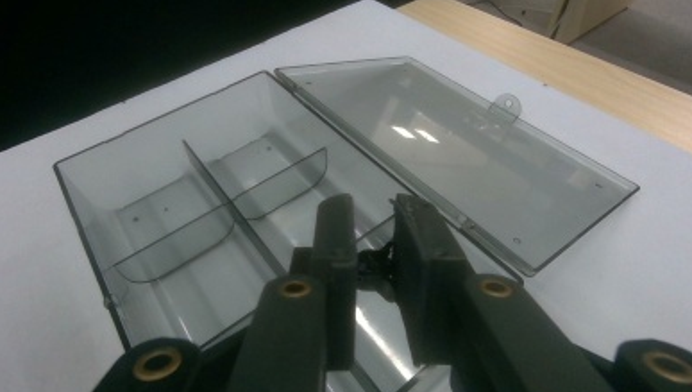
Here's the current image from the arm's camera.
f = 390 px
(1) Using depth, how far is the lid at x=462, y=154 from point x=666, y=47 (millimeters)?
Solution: Around 1743 millimeters, point to point.
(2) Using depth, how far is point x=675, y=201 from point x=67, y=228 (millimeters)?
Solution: Around 344 millimeters, point to point.
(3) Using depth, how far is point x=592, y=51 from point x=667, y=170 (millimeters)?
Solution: Around 1544 millimeters, point to point.
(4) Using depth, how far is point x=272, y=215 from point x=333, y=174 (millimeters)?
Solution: Around 43 millimeters, point to point.
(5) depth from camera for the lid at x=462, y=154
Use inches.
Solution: 9.6 inches, roughly.
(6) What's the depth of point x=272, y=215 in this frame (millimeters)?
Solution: That's 220 millimeters.
